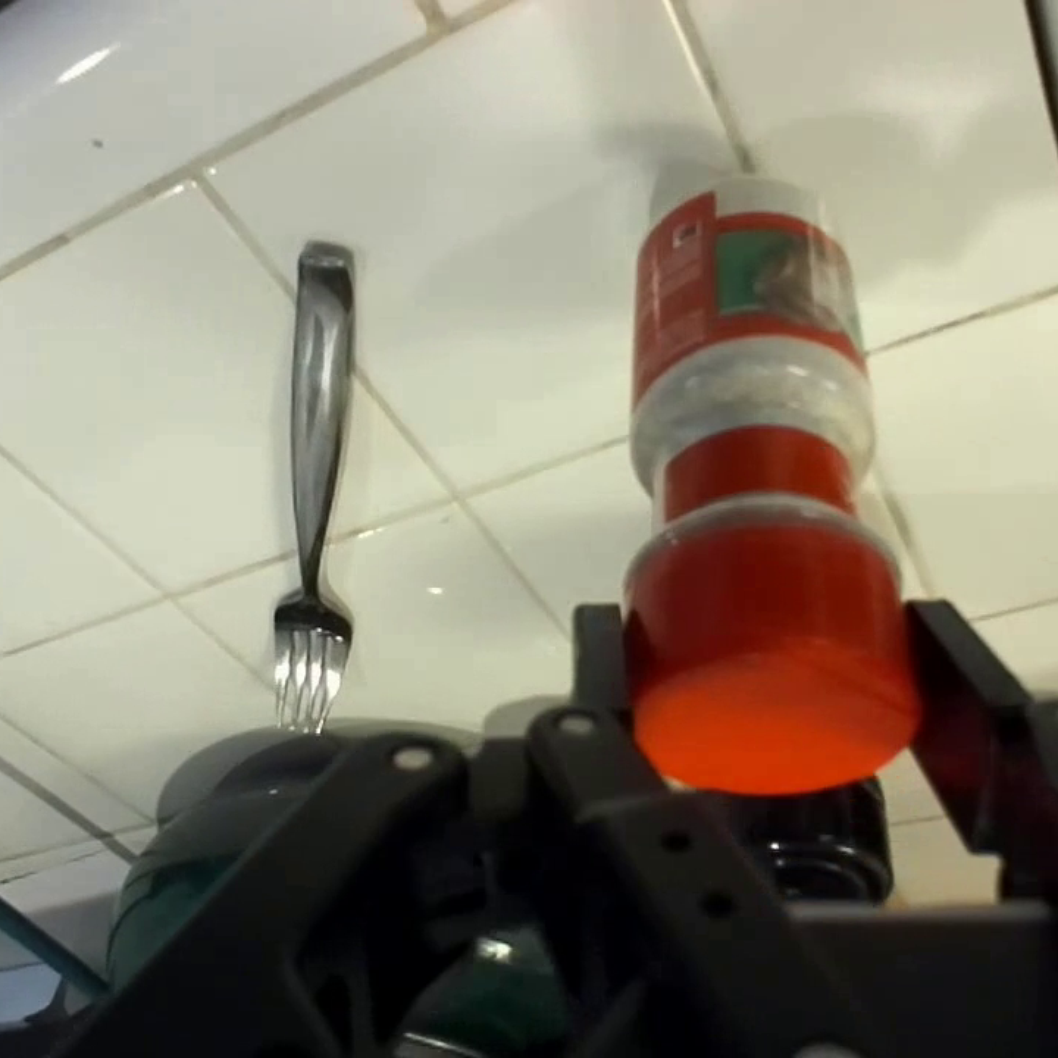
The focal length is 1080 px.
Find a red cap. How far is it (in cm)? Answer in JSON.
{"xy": [781, 632], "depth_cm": 14.5}
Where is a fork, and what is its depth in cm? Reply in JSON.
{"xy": [321, 412], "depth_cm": 28.4}
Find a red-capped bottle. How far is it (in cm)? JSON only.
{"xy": [751, 382], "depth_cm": 17.8}
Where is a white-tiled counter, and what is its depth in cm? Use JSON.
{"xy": [112, 369], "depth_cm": 28.7}
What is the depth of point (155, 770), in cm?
43.1
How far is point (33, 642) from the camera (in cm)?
37.7
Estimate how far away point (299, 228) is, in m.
0.252
